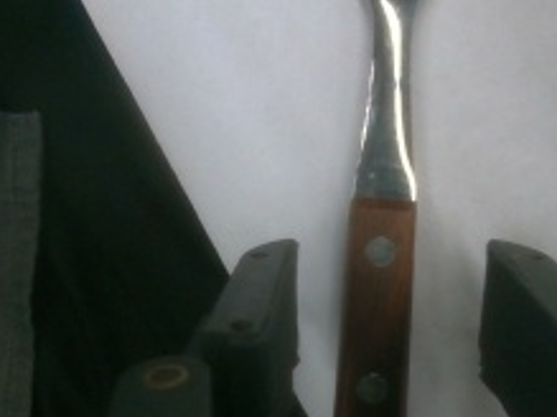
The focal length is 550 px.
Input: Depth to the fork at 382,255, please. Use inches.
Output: 4.5 in.
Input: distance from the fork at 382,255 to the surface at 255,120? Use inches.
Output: 1.6 in.
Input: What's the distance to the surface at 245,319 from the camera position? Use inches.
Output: 2.9 in.
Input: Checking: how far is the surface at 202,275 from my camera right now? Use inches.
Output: 6.9 in.
